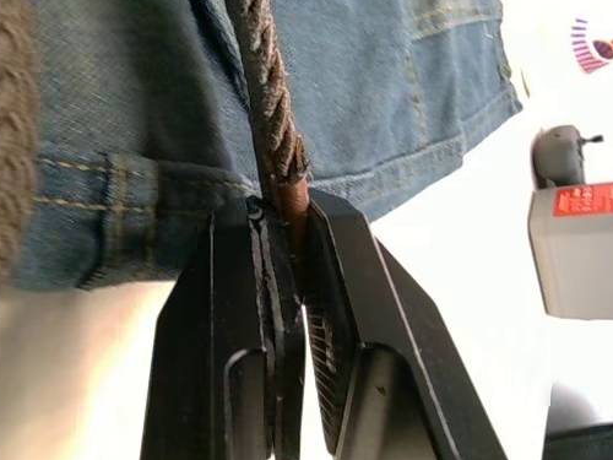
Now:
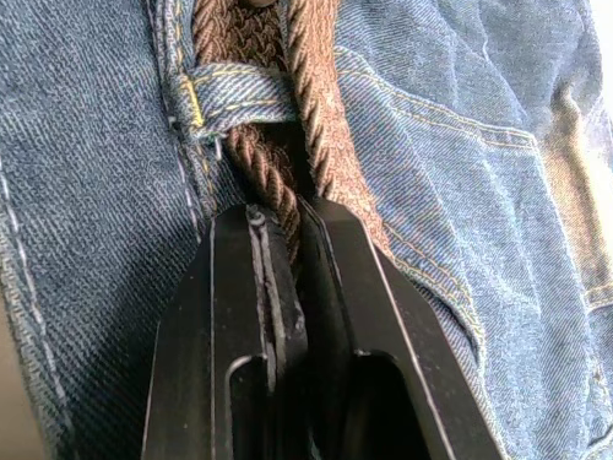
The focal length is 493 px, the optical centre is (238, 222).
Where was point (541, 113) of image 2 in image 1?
out of view
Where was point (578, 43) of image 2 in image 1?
out of view
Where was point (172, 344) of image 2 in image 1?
on the gripper
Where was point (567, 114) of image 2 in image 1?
out of view
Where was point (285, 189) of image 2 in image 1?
moved
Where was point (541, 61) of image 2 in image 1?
out of view
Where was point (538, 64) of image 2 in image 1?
out of view
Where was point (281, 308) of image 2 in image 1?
on the gripper
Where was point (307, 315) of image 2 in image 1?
on the gripper
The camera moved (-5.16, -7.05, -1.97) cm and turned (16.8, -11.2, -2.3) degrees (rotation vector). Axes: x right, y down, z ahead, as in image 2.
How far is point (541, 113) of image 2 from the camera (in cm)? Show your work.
In image 1: out of view, so can't triangulate
Depth ≈ 27.3 cm
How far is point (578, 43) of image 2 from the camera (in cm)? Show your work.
In image 1: out of view, so can't triangulate
Depth ≈ 29.0 cm
